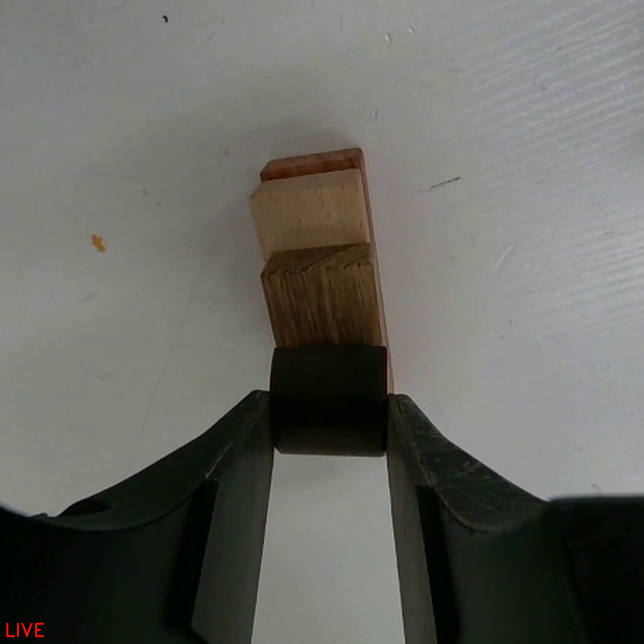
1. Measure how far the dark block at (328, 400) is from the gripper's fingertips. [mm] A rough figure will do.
Roughly 9 mm.
